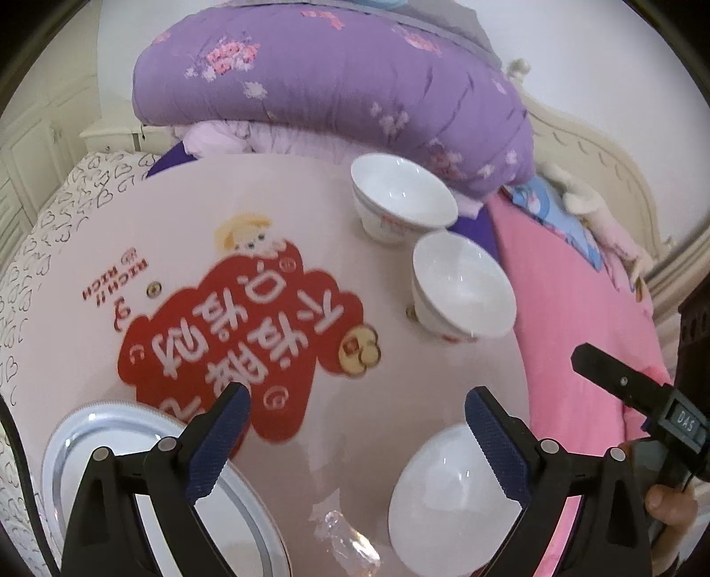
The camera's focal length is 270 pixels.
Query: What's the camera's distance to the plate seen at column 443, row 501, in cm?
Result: 20.7cm
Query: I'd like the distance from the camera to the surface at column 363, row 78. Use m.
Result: 0.452m
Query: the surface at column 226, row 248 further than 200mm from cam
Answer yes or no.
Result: yes
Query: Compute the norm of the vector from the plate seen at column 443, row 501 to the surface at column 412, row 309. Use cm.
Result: 21.9cm
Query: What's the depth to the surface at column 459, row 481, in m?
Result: 0.219m
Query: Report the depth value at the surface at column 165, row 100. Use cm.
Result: 45.4cm
